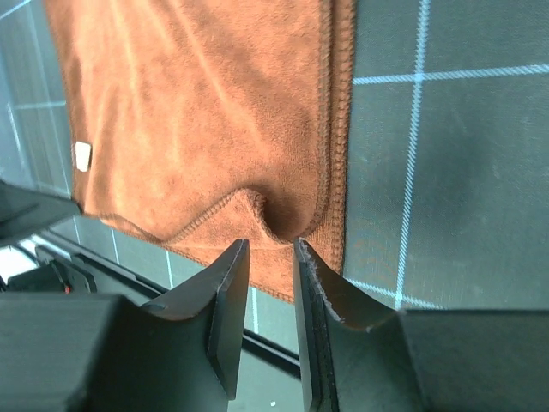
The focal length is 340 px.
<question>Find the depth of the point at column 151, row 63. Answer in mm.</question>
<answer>244 mm</answer>
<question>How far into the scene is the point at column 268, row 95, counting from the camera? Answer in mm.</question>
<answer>185 mm</answer>
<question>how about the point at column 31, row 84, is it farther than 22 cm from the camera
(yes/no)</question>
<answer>Yes</answer>
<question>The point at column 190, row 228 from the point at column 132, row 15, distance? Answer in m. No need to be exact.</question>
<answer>0.17 m</answer>
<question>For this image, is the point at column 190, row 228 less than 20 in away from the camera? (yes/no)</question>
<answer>Yes</answer>
